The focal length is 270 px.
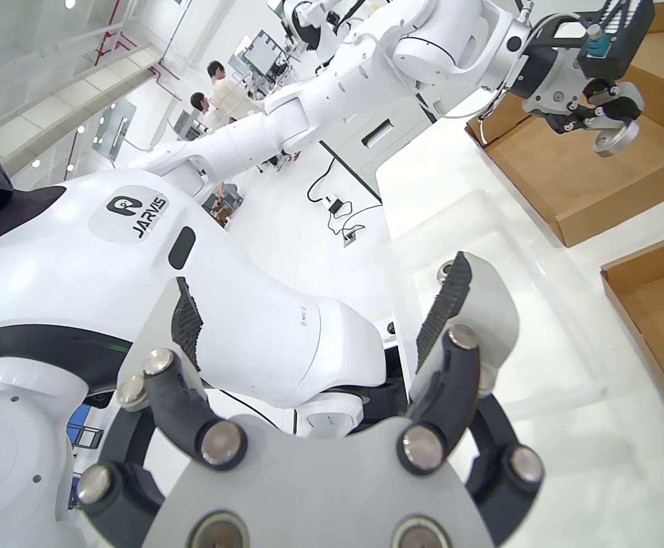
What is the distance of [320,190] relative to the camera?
2.537 m

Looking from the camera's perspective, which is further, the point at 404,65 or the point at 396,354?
the point at 396,354

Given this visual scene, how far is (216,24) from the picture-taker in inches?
168.79

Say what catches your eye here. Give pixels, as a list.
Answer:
- metal ring (613, 141)

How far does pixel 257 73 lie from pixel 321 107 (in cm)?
520.0

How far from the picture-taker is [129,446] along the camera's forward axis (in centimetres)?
6.2

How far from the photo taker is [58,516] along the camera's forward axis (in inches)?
8.94

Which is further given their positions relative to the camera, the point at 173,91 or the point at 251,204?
the point at 173,91

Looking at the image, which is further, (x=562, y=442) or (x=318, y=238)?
(x=318, y=238)

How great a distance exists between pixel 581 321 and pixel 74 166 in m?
7.235

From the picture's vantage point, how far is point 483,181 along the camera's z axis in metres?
0.516

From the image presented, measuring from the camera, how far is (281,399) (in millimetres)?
467

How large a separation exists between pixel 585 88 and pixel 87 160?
713.0 centimetres

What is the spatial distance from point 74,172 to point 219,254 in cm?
690.6

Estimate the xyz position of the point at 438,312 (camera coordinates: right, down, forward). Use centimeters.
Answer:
(3.5, 1.3, 9.1)

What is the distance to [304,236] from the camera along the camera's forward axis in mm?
2406

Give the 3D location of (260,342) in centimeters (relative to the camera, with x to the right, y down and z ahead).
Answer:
(-11.0, 10.3, 40.3)

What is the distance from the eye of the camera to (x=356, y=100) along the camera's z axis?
37.4 centimetres
